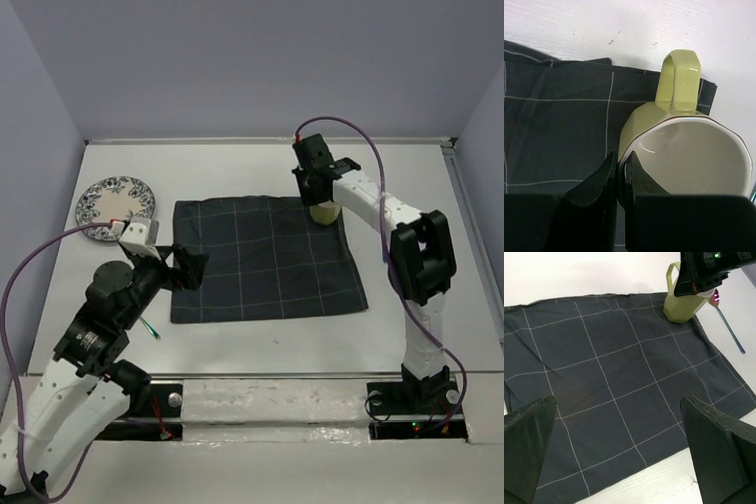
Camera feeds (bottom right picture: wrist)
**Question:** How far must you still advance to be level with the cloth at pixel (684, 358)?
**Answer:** Approx. 255mm

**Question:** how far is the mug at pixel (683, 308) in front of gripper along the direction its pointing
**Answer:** Approx. 343mm

